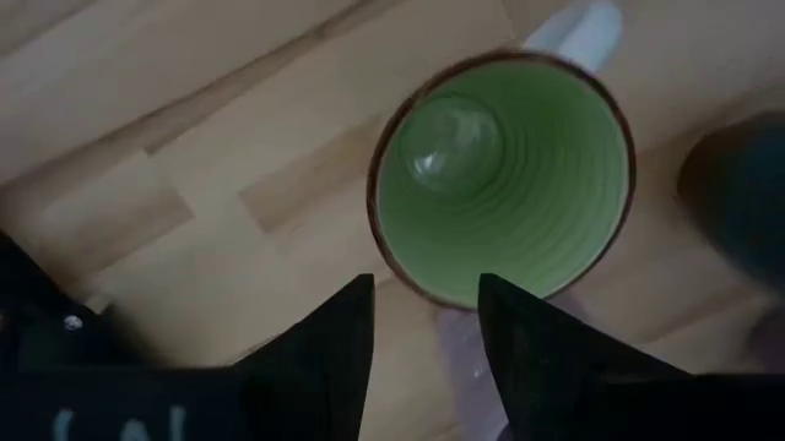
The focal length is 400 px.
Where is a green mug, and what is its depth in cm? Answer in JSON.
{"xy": [503, 172], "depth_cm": 19.5}
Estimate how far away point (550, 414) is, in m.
0.067
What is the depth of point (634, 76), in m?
0.219
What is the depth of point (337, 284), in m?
0.255
